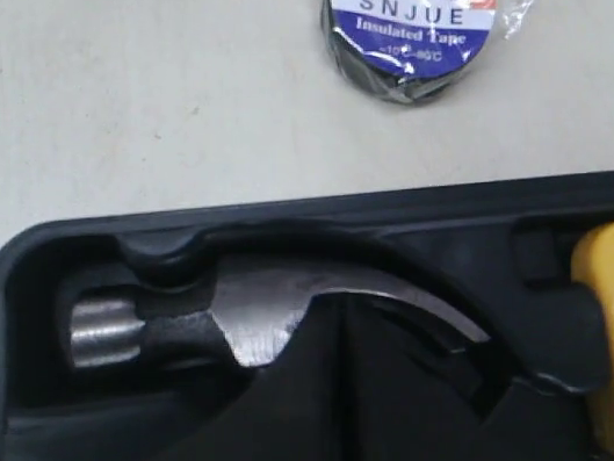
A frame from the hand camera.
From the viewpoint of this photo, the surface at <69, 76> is 168 millimeters away.
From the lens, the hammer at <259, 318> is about 144 millimeters away.
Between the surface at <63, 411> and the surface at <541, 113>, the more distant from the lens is the surface at <541, 113>.
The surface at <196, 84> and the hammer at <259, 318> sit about 74 millimeters from each other.
